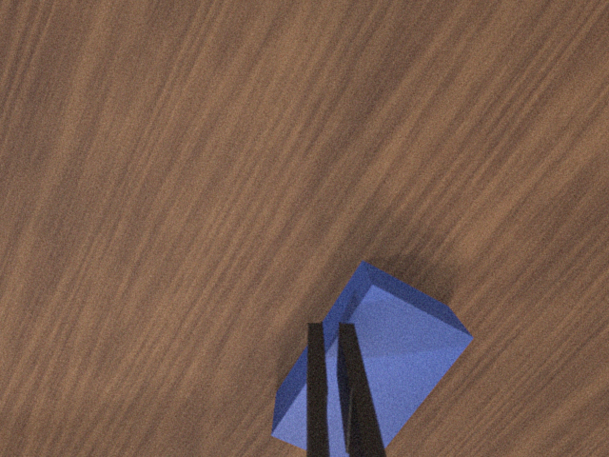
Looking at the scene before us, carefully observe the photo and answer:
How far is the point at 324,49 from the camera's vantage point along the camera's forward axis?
125 mm

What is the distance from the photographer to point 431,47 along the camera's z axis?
124 mm

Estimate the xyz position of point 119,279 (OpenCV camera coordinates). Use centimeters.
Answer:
(-8.1, 2.3, 15.2)

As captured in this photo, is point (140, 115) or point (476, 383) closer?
point (140, 115)

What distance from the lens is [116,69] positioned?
0.127 metres

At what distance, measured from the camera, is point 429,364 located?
135 millimetres

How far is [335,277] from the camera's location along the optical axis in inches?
5.93

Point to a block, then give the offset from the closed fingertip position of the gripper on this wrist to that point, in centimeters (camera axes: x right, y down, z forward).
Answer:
(392, 353), offset (2.6, 0.6, 0.9)

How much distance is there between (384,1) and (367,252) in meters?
0.095

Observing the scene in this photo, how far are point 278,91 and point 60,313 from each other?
0.138 m

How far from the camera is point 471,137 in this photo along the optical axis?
133 millimetres

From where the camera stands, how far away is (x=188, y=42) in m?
0.124

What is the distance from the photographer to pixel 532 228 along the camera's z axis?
0.143m

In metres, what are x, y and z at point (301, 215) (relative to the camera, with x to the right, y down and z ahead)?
(-0.001, -0.005, 0.143)

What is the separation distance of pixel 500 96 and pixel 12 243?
0.682ft

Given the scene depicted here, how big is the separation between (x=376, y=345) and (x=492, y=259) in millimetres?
65

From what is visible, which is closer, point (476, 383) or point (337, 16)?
point (337, 16)
